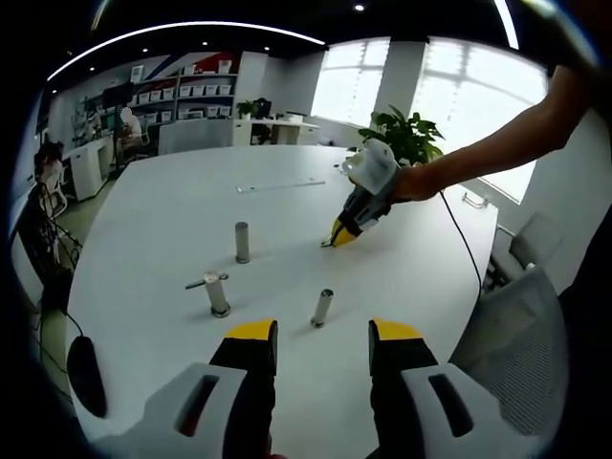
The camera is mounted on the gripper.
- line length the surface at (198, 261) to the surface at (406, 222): 53.0 centimeters.
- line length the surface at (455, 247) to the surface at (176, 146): 128.8 centimeters.
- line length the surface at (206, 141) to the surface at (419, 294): 114.4 centimeters.
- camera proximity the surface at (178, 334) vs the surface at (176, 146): The surface at (178, 334).
